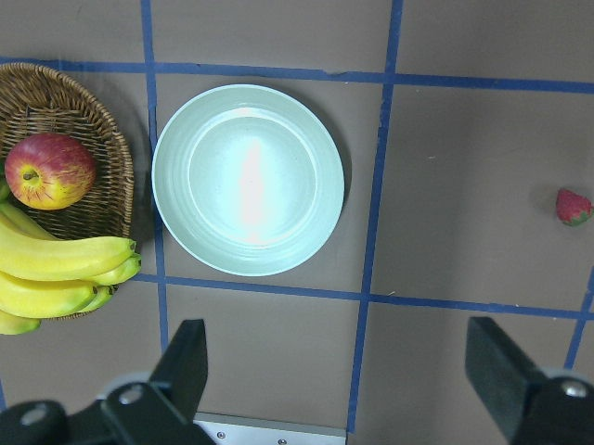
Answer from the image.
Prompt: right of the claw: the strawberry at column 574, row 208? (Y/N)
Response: Y

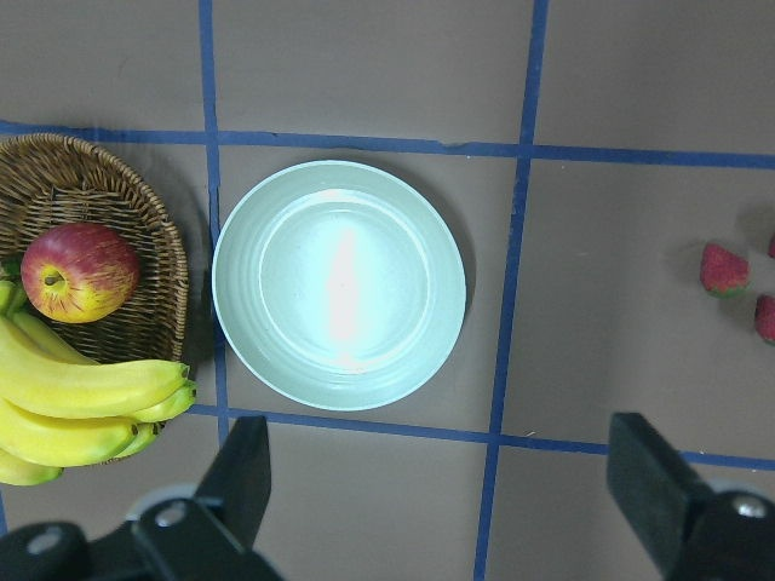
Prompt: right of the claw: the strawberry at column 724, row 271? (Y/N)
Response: Y

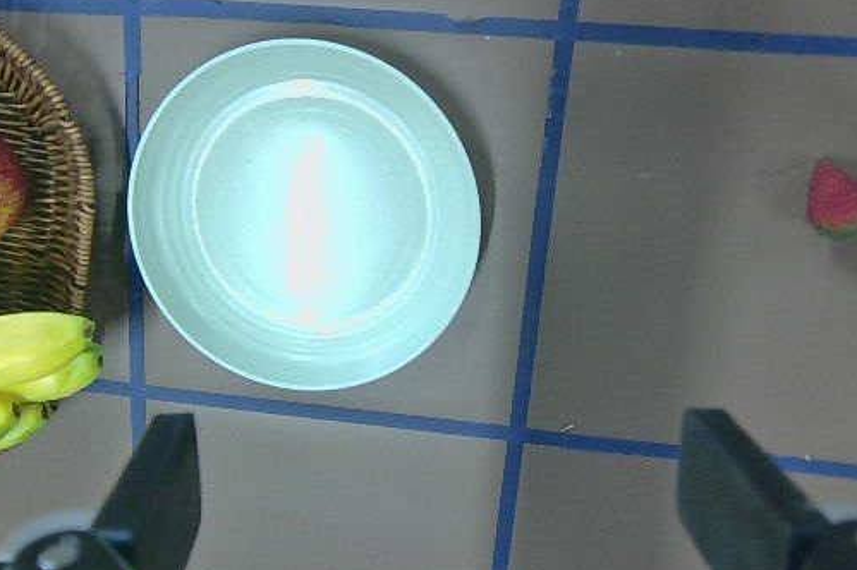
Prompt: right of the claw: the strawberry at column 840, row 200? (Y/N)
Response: Y

